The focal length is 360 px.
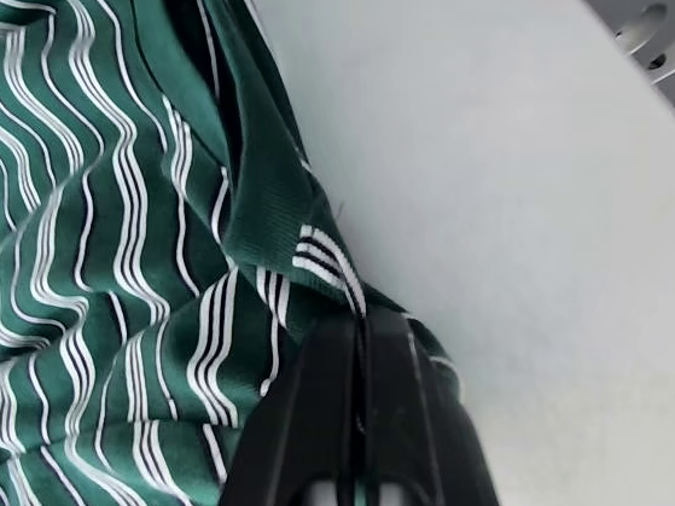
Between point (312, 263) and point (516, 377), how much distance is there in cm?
7.2

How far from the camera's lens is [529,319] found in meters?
0.108

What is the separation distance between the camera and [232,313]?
4.25 inches

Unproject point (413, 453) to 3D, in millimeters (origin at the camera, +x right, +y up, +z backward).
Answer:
(11, -30, -53)

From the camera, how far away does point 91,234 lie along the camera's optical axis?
0.483 feet

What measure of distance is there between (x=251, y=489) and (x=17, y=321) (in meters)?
0.161

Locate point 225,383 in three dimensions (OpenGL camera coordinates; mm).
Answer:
(-31, -36, -101)

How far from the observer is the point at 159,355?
11.2cm

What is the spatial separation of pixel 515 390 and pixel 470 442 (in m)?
0.063

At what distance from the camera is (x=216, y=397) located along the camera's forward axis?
10.3 cm

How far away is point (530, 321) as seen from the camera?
4.26 inches

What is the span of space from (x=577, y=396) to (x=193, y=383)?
11.1cm

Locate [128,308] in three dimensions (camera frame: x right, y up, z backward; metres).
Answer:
(-0.077, -0.021, -0.137)

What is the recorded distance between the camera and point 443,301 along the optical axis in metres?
0.117

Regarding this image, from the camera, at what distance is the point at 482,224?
0.117 m

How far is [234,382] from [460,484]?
0.069 meters

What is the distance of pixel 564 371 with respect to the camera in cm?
10.4

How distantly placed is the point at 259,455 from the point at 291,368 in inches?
0.62
